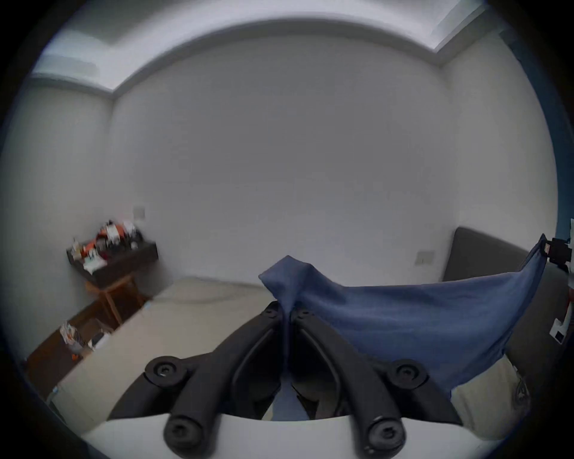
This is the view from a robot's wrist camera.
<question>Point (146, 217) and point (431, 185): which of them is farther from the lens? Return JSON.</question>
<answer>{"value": "point (146, 217)"}</answer>
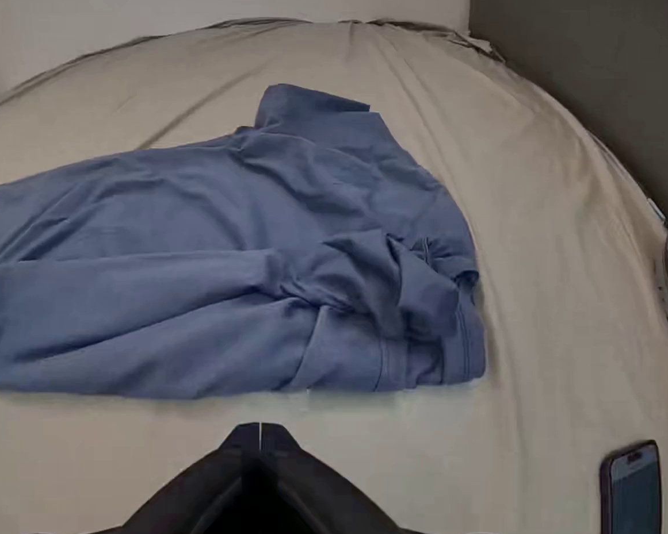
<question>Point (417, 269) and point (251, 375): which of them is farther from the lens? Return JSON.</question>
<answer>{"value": "point (417, 269)"}</answer>
